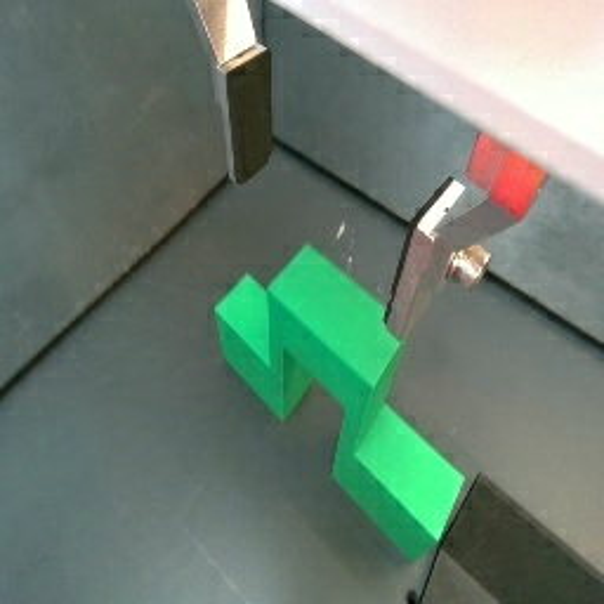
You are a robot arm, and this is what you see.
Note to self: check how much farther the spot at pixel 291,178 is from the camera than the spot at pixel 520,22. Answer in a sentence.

Relative to the camera, the spot at pixel 291,178 is deeper than the spot at pixel 520,22 by 12.3 in.

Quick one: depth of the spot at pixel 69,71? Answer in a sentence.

Relative to the camera, the spot at pixel 69,71 sits at a depth of 10.9 in.

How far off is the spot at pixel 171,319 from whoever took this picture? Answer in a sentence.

The spot at pixel 171,319 has a depth from the camera of 11.4 in.

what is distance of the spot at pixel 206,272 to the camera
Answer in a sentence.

As far as I can tell, the spot at pixel 206,272 is 12.3 in from the camera.

